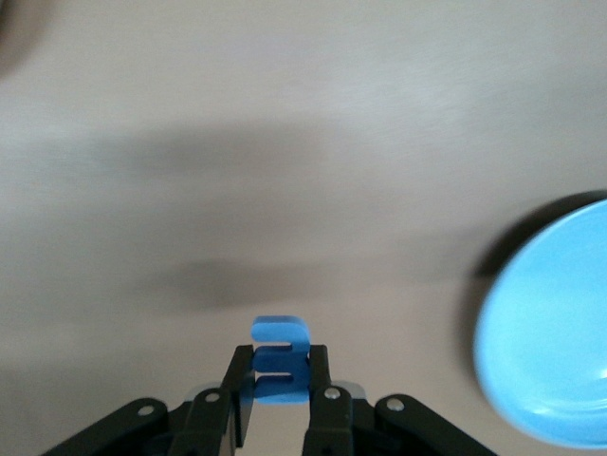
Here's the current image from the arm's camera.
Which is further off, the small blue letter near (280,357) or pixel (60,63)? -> pixel (60,63)
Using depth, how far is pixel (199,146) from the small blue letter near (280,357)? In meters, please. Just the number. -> 0.16
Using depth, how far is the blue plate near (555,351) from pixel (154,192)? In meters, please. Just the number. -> 0.32
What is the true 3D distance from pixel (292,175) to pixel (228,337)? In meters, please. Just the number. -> 0.13
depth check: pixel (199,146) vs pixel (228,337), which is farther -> pixel (228,337)
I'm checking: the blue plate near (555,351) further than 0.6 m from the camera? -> No
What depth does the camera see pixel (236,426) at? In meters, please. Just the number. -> 0.12
